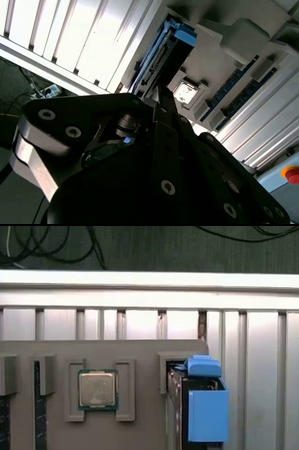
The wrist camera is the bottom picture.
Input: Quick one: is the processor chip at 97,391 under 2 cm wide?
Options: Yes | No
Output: No
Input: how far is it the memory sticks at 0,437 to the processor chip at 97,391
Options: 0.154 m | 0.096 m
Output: 0.096 m
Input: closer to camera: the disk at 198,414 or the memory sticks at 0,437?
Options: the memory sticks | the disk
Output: the disk
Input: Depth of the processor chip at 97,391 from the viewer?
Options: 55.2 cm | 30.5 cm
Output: 30.5 cm
